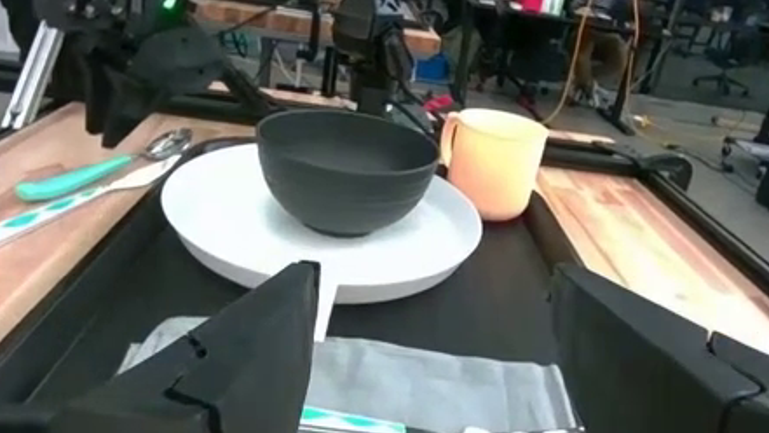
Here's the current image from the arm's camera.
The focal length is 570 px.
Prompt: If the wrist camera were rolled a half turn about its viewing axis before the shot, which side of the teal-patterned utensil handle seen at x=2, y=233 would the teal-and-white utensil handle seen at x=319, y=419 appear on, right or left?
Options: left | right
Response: left

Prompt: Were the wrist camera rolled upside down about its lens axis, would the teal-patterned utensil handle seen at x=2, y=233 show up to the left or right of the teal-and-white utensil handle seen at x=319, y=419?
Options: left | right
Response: right

